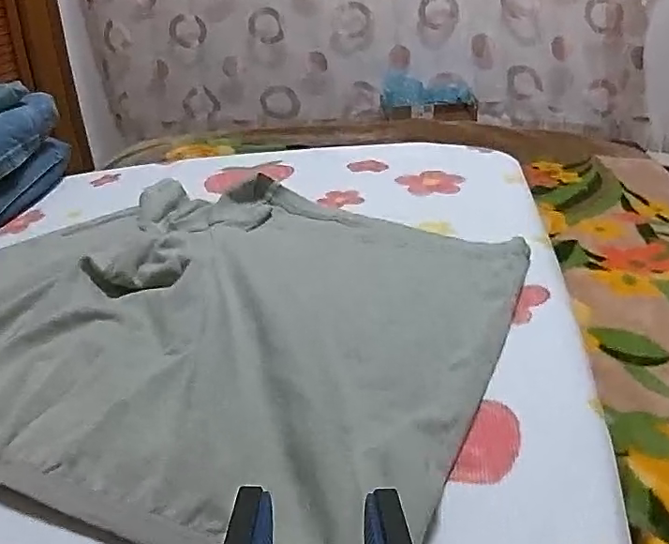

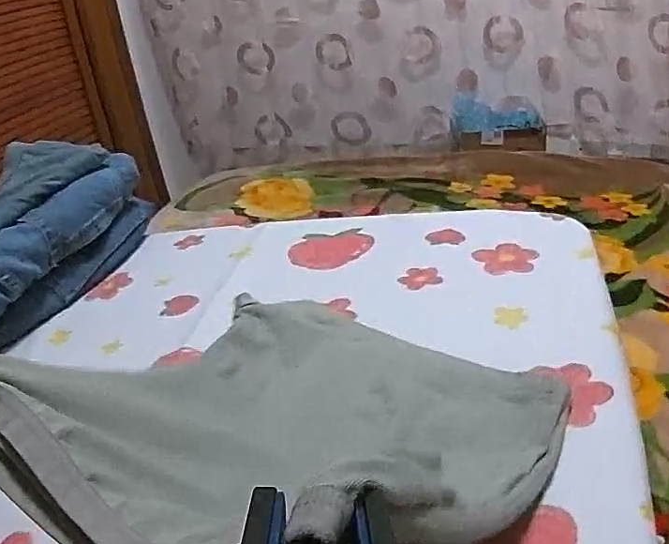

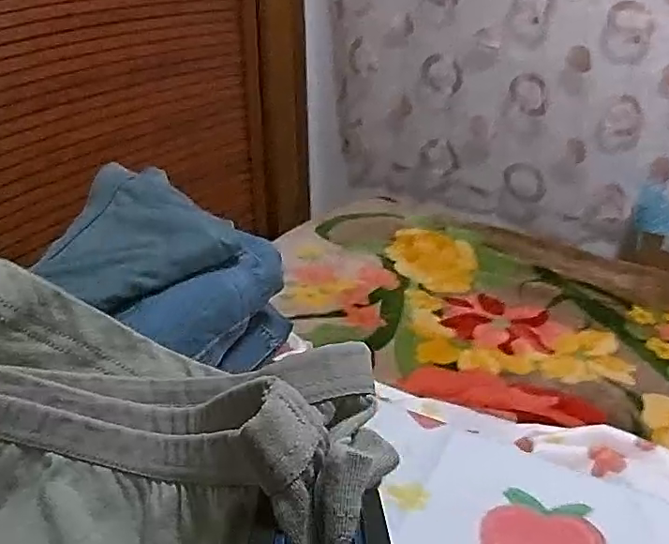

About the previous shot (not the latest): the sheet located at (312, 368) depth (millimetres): 284
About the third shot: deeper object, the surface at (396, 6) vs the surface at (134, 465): surface at (396, 6)
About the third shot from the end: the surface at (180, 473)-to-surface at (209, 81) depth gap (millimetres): 1956
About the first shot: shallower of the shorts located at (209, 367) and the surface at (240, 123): shorts located at (209, 367)
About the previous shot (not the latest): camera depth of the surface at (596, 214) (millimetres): 1132
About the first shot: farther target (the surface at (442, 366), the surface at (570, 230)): surface at (570, 230)
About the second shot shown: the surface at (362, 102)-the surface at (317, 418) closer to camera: surface at (317, 418)
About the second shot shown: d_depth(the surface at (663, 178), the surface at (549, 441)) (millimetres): 997
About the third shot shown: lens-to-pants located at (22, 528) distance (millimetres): 137
